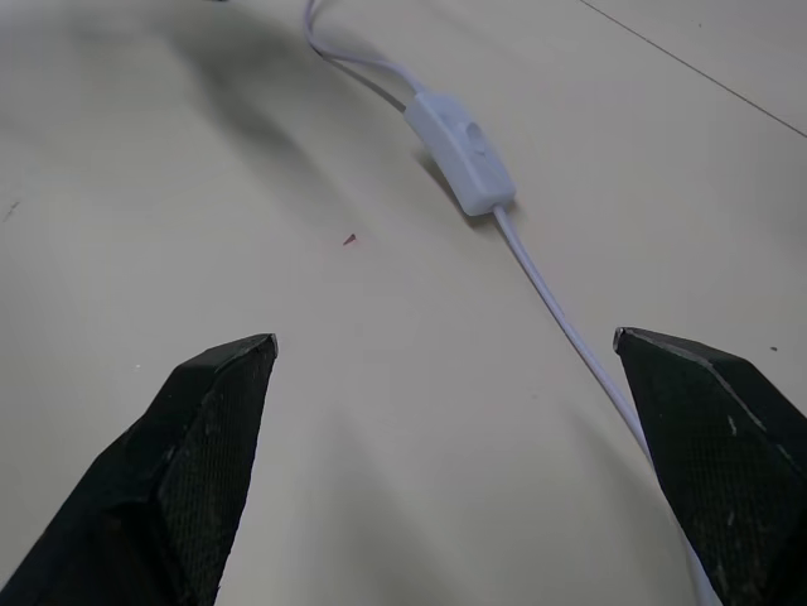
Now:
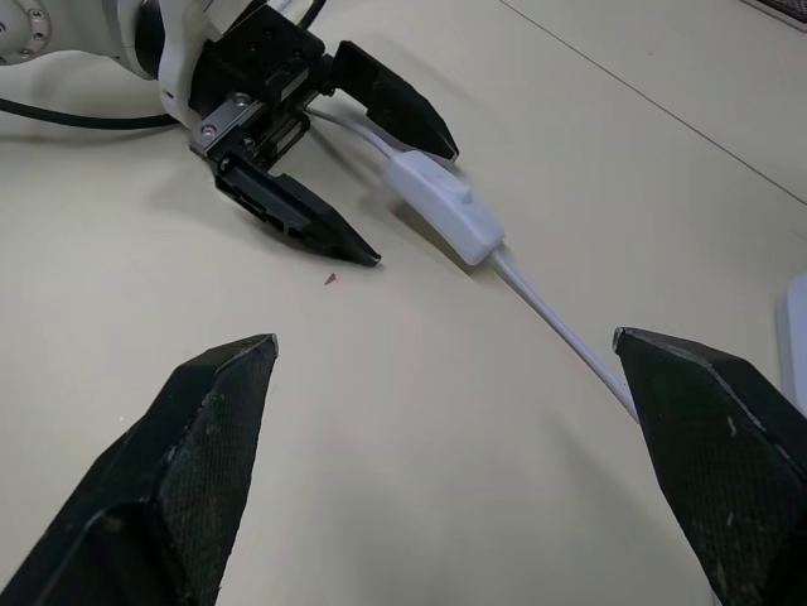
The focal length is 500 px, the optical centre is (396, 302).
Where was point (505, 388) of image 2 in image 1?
[505, 349]
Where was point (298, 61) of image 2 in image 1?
moved
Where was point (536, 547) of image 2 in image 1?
[527, 507]
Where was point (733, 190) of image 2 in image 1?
[765, 158]
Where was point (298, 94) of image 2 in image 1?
moved
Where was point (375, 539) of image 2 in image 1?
[357, 489]
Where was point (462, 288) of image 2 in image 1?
[466, 251]
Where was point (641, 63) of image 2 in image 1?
[670, 32]
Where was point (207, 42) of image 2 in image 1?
moved
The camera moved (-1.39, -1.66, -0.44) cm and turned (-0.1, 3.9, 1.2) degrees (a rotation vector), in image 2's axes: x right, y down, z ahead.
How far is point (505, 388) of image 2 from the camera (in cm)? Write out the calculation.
Same point in image 1: (505, 349)
Lens distortion: small
With the camera's turn undone = (505, 349) rotated by (0.1, -3.9, -1.2) degrees = (471, 346)
Disparity in y = 346 - 388 = -42 px
Pixels from centre = 346 - 302 = 44 px
Depth = (focal length * move down - pixels from centre * move ahead) / disparity = (500 * (-1.66) - 44 * (-0.44)) / (-42) = (-830 - (-19.36)) / (-42) = -810.64 / (-42) = 19.3 cm
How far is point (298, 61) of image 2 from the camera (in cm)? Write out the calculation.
Same point in image 1: it moved, so can't triangulate
Depth ≈ 21.8 cm
